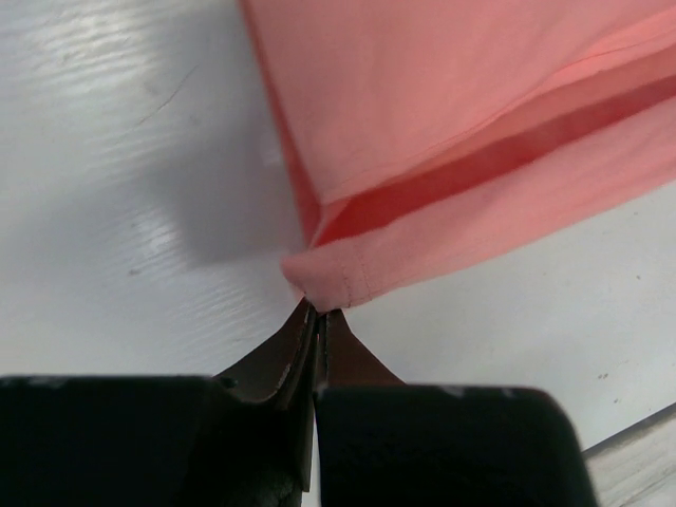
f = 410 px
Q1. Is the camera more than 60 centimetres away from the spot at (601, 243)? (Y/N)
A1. N

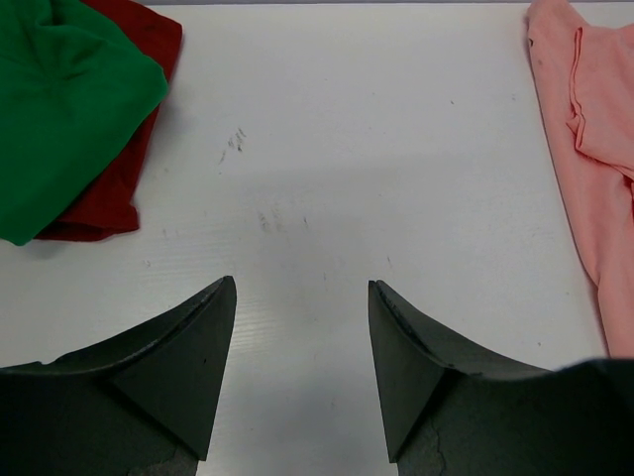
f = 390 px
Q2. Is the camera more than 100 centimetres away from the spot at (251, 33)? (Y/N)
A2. N

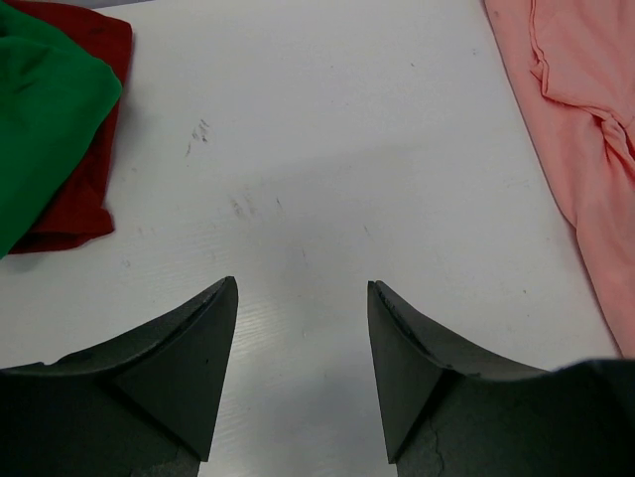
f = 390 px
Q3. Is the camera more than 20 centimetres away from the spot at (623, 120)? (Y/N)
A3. Y

